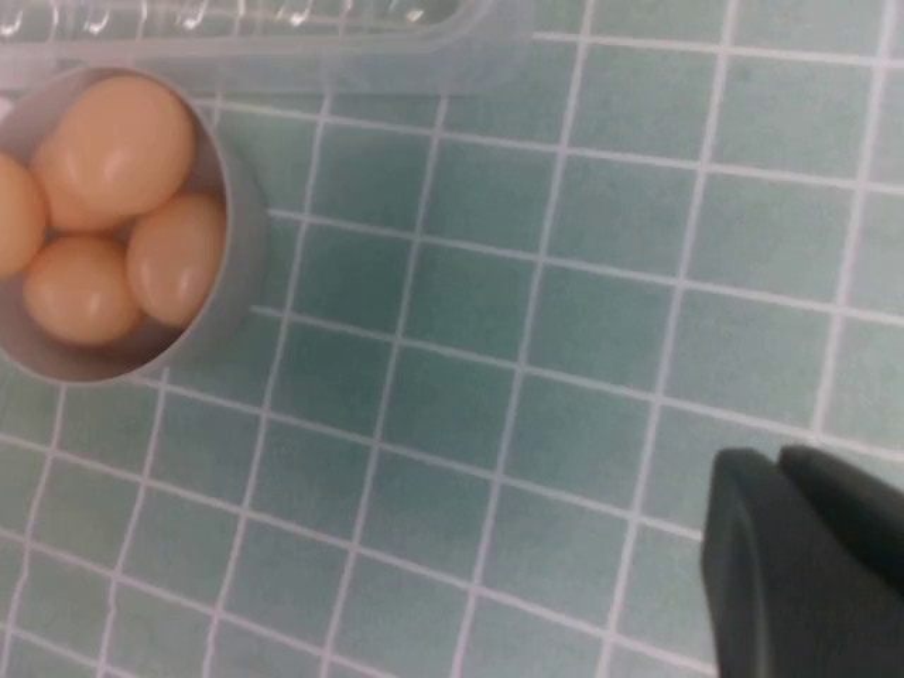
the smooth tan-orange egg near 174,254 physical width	3 cm
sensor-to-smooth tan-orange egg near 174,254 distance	29 cm
